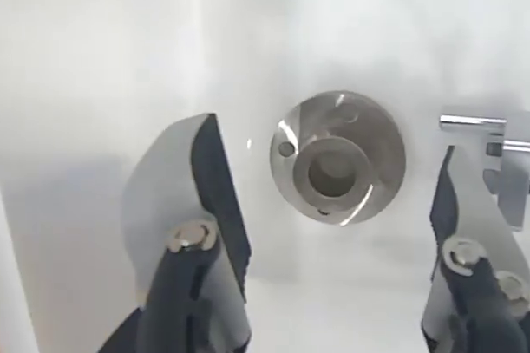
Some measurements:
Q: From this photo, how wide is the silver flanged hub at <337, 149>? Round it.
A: ~5 cm.
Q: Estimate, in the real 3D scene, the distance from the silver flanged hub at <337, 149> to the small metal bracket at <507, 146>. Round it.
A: ~6 cm.
